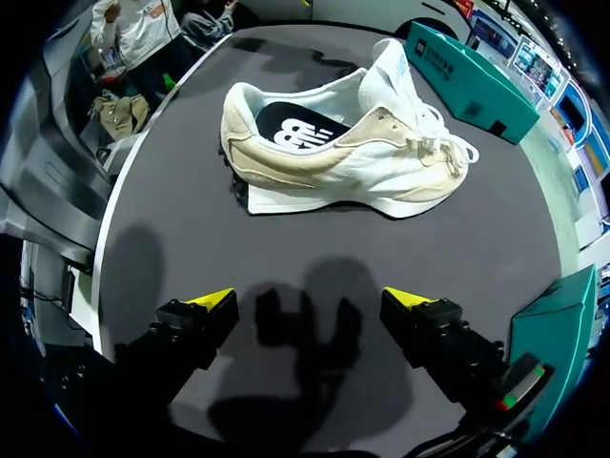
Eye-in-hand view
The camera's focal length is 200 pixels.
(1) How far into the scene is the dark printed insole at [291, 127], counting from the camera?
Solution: 166 millimeters
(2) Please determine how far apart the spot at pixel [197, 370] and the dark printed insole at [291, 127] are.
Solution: 258 millimeters
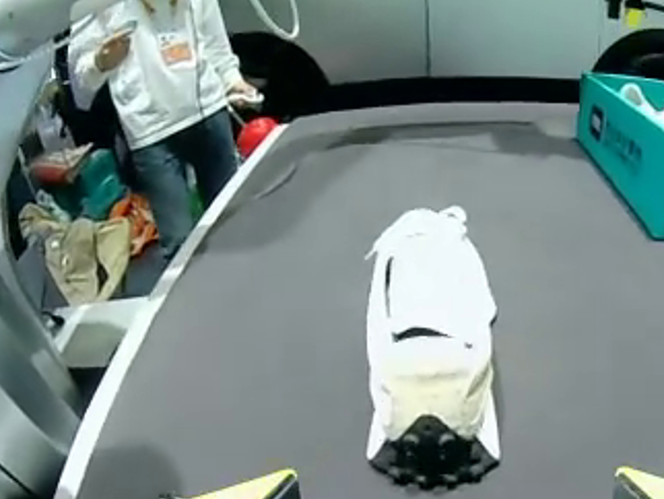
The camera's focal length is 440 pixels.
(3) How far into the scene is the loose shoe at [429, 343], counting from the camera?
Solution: 228 millimeters
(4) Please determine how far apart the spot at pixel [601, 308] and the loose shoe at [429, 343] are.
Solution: 243 millimeters
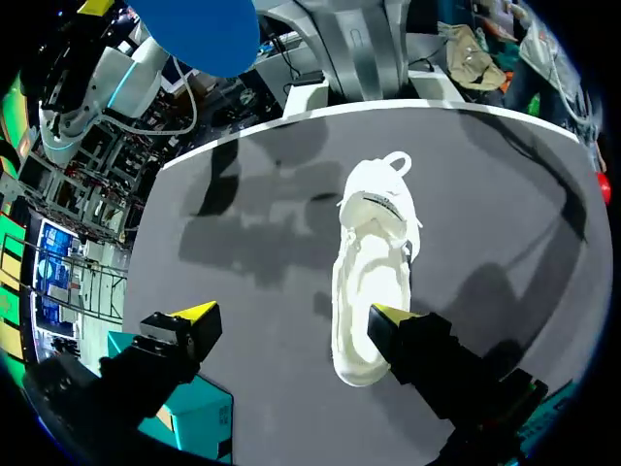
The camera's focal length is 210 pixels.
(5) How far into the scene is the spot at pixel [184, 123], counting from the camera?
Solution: 2172 millimeters
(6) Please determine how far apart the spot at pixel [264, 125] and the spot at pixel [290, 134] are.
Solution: 116 millimeters
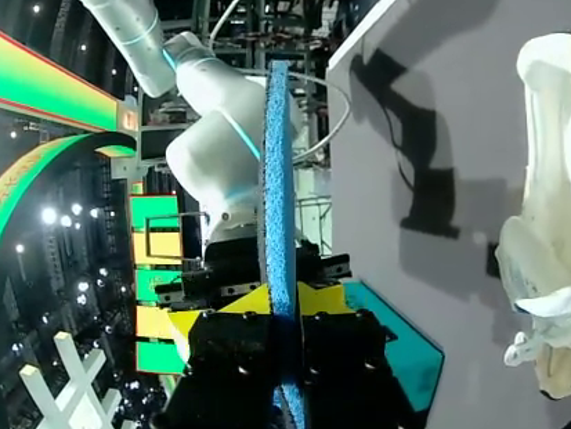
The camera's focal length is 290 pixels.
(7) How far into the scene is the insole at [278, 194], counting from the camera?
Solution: 89 millimeters
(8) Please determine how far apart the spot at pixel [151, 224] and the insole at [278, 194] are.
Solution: 2564 millimeters
